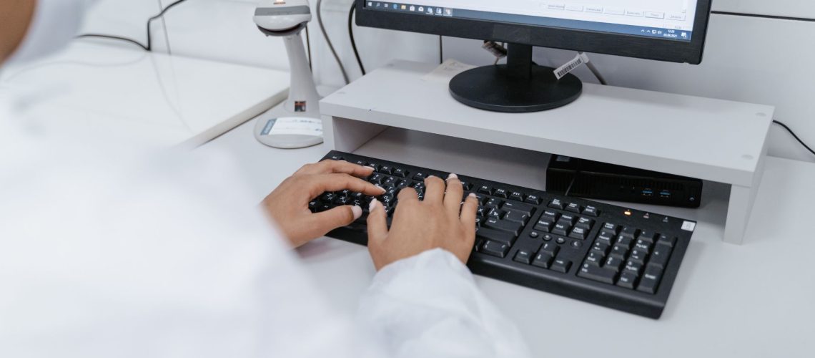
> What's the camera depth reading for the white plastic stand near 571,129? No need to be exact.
roughly 1.4 m
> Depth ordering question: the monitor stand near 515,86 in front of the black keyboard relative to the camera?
no
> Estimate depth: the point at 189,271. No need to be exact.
roughly 0.8 m
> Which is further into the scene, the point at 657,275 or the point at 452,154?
the point at 452,154
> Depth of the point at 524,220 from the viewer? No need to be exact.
roughly 1.3 m
